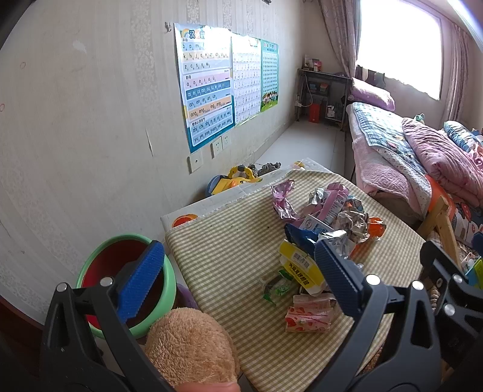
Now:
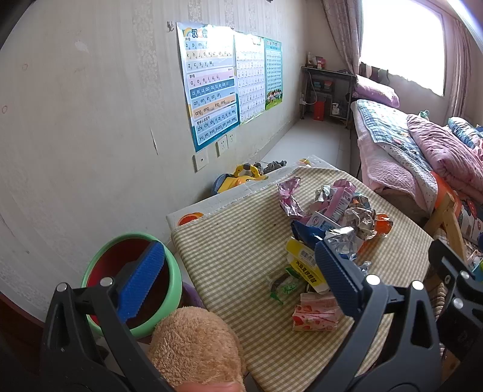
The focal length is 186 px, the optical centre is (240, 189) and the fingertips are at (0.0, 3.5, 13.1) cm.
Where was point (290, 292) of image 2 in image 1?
[283, 294]
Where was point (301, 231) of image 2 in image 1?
[294, 234]
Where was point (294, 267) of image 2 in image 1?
[287, 269]
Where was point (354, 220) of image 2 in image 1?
[347, 223]
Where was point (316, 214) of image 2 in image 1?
[309, 217]
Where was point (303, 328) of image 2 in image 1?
[296, 330]
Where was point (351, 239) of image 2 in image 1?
[343, 242]
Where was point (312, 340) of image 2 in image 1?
[305, 341]
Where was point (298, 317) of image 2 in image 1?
[290, 318]
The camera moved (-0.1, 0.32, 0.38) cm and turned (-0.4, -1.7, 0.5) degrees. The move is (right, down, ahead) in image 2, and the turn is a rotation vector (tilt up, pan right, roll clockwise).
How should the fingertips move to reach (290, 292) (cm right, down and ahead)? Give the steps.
Same point in image 1: (283, 294)
Lens distortion: too large to triangulate
Depth ≈ 28.1 cm
Right of the camera ≈ 8.9 cm
Down from the camera ≈ 18.2 cm
From the fingertips = (right, down, depth) − fingertips = (8.9, 18.2, 28.1) − (0.0, 3.5, 13.1) = (8.9, 14.7, 15.0) cm
If I closed now, would that point be between the fingertips? no
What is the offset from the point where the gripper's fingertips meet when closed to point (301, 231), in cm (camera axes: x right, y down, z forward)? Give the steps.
Same point in image 1: (294, 234)
Lens distortion: small
Without the rotation = (294, 234) rotated by (0.4, 1.7, -0.5) degrees = (300, 233)
Parallax in y = 233 − 231 = 2 px, too small to triangulate
Depth ≈ 27.9 cm
Right of the camera ≈ 9.6 cm
Down from the camera ≈ 6.7 cm
From the fingertips = (right, down, depth) − fingertips = (9.6, 6.7, 27.9) − (0.0, 3.5, 13.1) = (9.6, 3.2, 14.8) cm
If I closed now, would that point be between the fingertips? no
